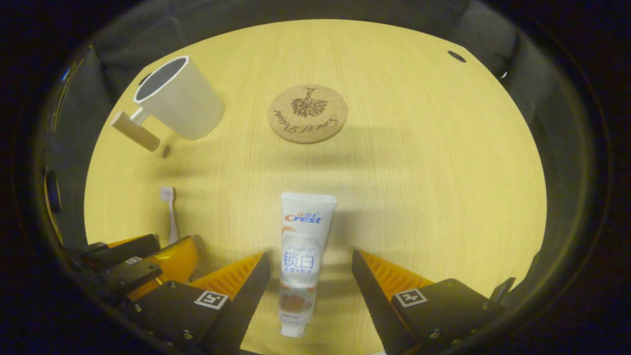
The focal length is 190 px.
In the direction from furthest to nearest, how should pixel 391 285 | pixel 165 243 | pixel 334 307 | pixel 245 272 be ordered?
1. pixel 165 243
2. pixel 334 307
3. pixel 245 272
4. pixel 391 285

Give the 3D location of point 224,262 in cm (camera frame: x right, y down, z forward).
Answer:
(-9.1, 9.8, 15.0)

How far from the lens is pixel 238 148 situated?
0.606ft

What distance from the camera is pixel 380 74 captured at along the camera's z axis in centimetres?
21.1

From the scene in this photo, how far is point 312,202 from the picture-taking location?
15.8cm

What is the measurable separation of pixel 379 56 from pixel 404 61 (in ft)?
0.144

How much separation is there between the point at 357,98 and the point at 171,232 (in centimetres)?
29.1

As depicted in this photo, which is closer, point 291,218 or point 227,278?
point 227,278

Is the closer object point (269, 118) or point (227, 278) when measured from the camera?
point (227, 278)

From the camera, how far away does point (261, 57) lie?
24.1cm

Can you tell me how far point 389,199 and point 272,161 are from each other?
0.121 metres

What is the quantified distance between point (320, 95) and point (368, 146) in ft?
0.300

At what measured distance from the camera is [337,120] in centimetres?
18.5

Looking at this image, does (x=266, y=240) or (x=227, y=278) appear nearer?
(x=227, y=278)

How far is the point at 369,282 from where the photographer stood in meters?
0.103

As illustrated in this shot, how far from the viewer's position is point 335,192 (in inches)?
6.52

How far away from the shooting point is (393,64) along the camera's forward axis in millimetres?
219

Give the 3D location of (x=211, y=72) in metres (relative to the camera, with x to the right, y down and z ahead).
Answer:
(-0.190, -0.219, 0.240)

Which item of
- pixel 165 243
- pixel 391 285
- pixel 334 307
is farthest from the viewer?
pixel 165 243

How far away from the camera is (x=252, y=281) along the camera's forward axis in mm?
102

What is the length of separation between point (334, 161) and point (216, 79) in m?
0.257

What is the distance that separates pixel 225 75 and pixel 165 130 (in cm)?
14.2

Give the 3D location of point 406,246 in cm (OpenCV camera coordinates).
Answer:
(8.6, 7.3, 14.5)
